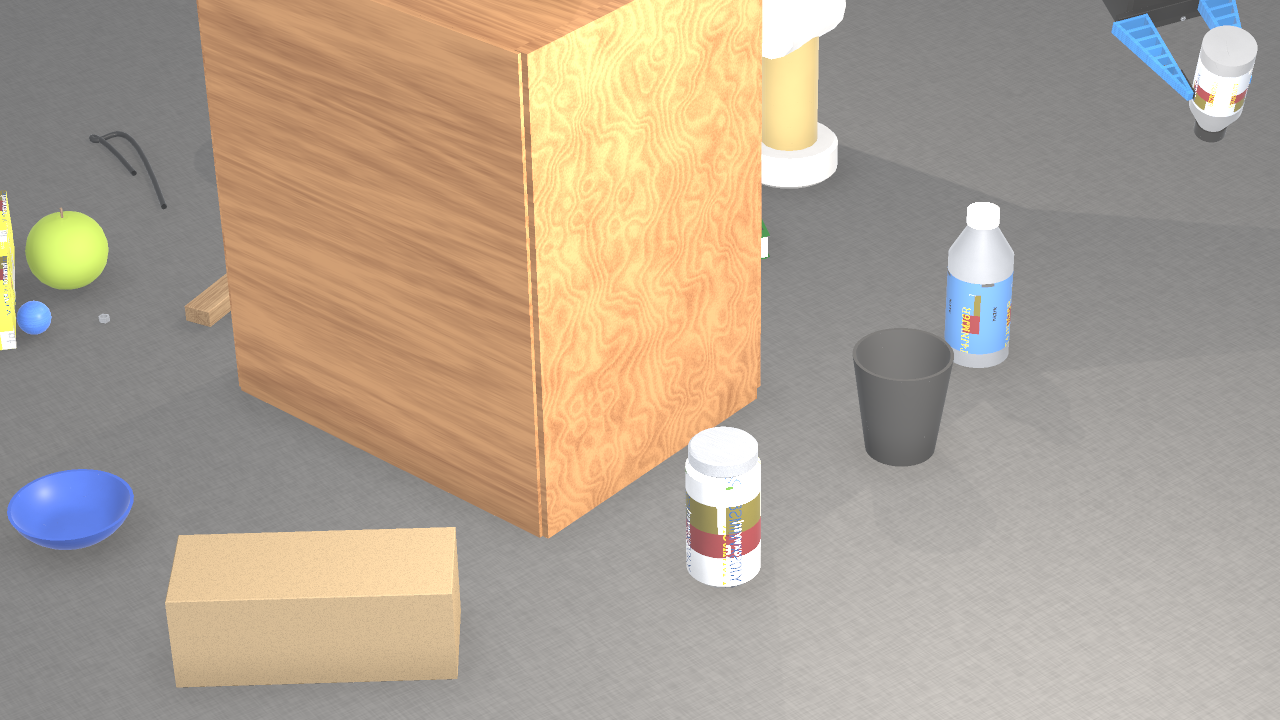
Question: Camera-to-bottle located at <979, 290> range, in m?
Answer: 2.55 m

Question: Camera-to-bowl located at <71, 508> range, in m?
Answer: 2.42 m

Question: Camera-to-point at <722, 490> range, in m?
Answer: 2.26 m

